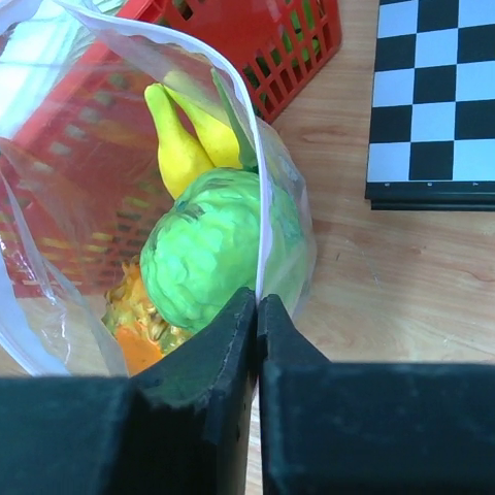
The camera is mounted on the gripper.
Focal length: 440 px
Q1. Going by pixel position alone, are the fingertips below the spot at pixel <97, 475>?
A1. No.

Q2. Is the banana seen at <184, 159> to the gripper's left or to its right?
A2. Pretty sure it's left.

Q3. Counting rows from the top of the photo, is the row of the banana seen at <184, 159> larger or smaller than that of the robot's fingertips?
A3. The row number is smaller for the banana seen at <184, 159>.

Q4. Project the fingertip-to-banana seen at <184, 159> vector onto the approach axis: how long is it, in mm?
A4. About 99 mm, forward only.

